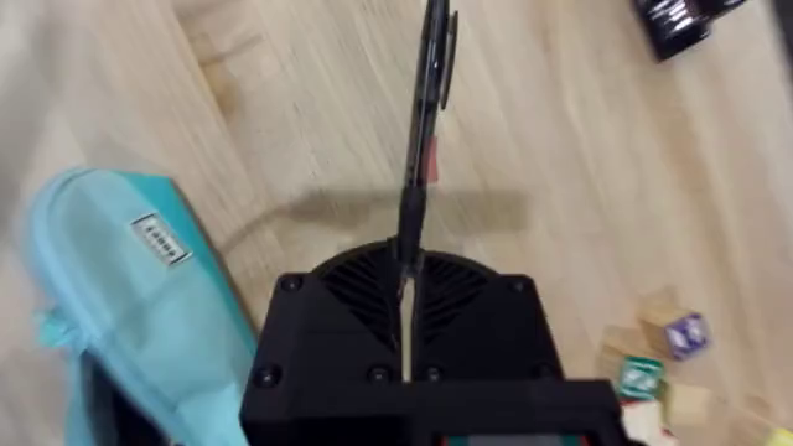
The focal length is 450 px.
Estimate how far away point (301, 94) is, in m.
0.309
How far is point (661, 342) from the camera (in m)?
0.335
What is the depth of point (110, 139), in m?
0.296
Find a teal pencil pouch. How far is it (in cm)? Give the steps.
Location: (144, 320)
Edge pixels: (52, 307), (238, 307)
Size in pixels = 238 - 52 = 186 px
Physical size ≈ 9.8 cm
Distance = focal length * physical size / size in pixels = 450 * 9.8 / 186 = 23.7 cm
